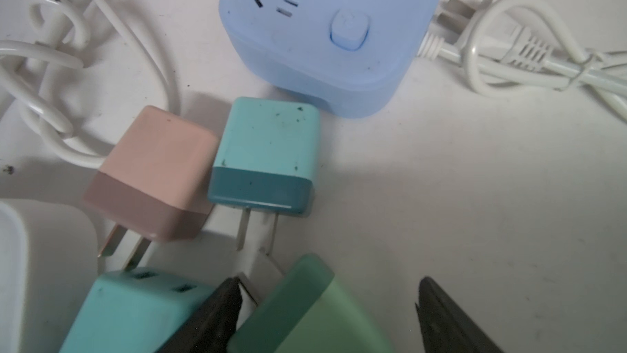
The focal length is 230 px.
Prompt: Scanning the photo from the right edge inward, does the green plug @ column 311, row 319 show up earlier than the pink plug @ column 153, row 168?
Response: Yes.

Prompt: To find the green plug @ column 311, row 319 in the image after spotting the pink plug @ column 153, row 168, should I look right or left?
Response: Right.

